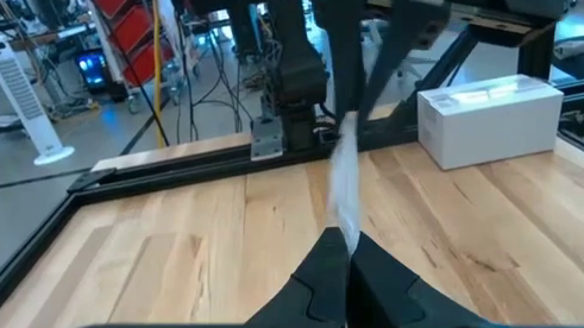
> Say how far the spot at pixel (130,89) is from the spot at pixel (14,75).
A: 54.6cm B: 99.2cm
B
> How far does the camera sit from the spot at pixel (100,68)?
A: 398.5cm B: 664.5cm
A
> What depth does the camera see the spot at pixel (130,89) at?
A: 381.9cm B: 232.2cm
A
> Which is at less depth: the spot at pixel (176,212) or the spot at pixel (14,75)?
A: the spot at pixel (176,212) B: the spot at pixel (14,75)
A
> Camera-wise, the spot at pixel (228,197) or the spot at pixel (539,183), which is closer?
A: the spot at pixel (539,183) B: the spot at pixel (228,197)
A
